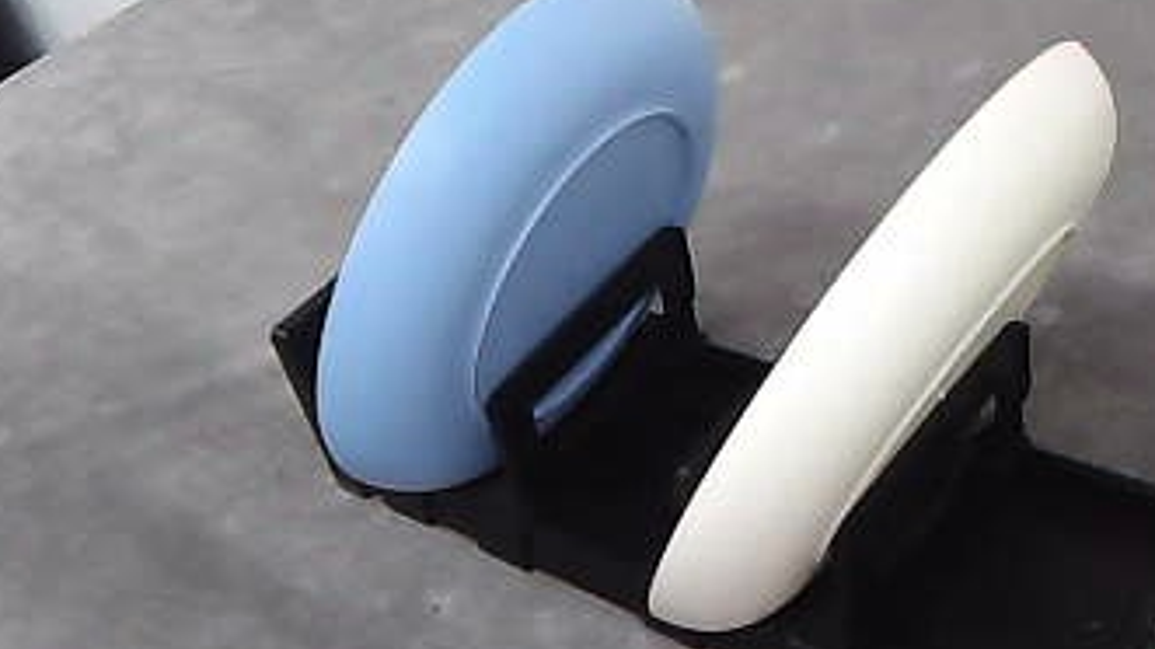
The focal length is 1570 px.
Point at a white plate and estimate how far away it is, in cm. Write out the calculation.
Position in the image: (975, 235)
Opposite edges: (669, 623), (1101, 75)
Apparent span = sqrt((1101 - 669)**2 + (623 - 75)**2) = 698 px
Actual span ~ 17.6 cm
Depth = focal length * actual span / apparent span = 1570 * 17.6 / 698 = 39.6 cm
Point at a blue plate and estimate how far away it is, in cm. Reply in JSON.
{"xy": [563, 148], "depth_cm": 47.5}
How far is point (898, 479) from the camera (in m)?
0.46
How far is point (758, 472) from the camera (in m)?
0.38
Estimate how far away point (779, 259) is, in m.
0.67
